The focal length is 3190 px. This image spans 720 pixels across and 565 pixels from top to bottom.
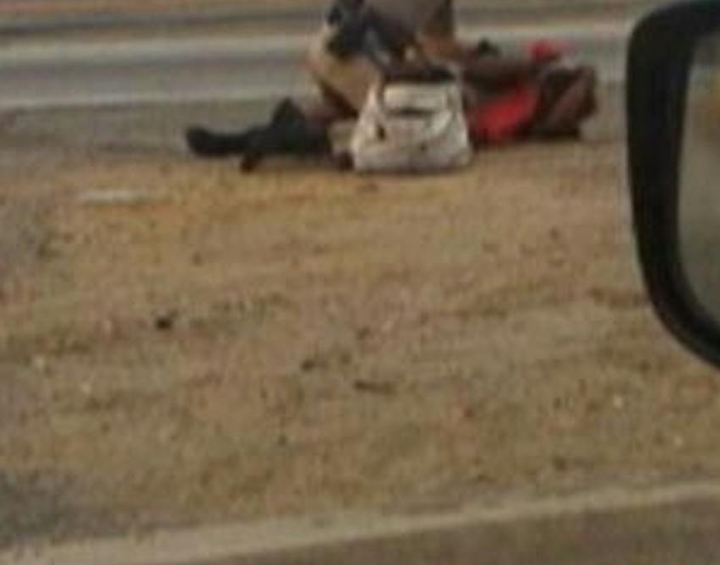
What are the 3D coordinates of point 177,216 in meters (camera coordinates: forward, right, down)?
(12.81, -0.74, -0.27)

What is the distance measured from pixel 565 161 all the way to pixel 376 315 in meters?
4.65

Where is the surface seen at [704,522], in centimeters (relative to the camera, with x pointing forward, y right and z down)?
(673, 72, 50)

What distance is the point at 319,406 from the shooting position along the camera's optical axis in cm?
836

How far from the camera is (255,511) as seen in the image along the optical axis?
7.09 meters

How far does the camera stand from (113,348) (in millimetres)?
9339

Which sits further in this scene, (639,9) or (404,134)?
(639,9)

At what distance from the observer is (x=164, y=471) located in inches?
298

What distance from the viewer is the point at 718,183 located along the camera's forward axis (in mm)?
3223

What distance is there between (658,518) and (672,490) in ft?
0.98

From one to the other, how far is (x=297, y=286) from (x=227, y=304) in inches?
19.5

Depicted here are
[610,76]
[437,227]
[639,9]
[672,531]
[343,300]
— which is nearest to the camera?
[672,531]

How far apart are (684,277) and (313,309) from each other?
6854 mm

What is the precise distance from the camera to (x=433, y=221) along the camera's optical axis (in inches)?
485

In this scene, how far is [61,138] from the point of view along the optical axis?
1723cm

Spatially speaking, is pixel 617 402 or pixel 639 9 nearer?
pixel 617 402

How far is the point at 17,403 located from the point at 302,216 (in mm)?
4105

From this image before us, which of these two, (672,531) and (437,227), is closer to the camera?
(672,531)

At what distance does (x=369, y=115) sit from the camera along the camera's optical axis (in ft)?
45.8

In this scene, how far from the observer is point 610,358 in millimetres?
8933

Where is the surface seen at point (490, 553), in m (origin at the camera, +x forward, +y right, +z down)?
(6.55, 0.27, 0.55)

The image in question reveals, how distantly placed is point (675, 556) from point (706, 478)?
0.82m

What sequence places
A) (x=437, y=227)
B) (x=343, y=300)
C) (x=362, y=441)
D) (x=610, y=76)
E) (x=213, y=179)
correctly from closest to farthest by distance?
1. (x=362, y=441)
2. (x=343, y=300)
3. (x=437, y=227)
4. (x=213, y=179)
5. (x=610, y=76)
